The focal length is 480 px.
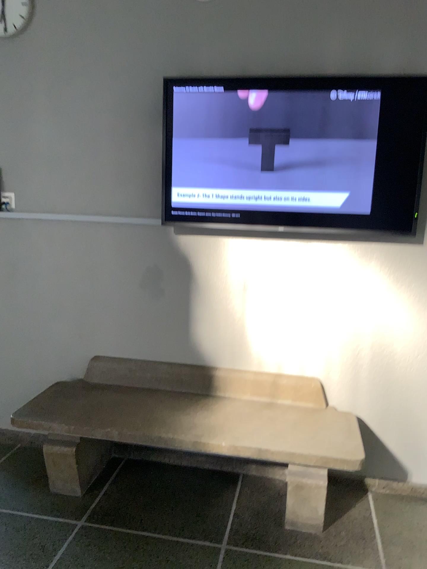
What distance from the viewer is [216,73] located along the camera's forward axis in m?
2.40

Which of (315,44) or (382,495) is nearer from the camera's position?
(315,44)

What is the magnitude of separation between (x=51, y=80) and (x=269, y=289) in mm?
1627

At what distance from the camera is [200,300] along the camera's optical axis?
2.63 metres

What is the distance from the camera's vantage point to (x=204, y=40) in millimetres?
2389

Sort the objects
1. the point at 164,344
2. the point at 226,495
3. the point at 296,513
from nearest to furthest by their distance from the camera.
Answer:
the point at 296,513 < the point at 226,495 < the point at 164,344

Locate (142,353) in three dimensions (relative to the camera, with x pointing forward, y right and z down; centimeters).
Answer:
(276, -42, 41)

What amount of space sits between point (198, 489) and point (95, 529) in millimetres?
556

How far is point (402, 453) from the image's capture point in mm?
2561

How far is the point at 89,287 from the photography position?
9.00ft

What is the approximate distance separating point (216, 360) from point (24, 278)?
1225mm

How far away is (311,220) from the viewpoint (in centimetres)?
235

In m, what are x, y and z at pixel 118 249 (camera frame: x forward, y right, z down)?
(2.67, -0.54, -0.19)

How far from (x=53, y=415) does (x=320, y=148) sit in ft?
6.05

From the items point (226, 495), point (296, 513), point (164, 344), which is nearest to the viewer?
point (296, 513)

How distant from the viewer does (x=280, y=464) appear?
2.18 meters

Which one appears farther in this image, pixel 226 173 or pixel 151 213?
pixel 151 213

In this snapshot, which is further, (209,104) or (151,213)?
(151,213)

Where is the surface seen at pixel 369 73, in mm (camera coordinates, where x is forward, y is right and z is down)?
(2264, 734, -994)

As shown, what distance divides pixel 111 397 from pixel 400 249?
5.54 ft

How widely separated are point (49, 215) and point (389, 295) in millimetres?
1910

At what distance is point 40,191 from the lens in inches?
107

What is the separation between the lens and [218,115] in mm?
2365
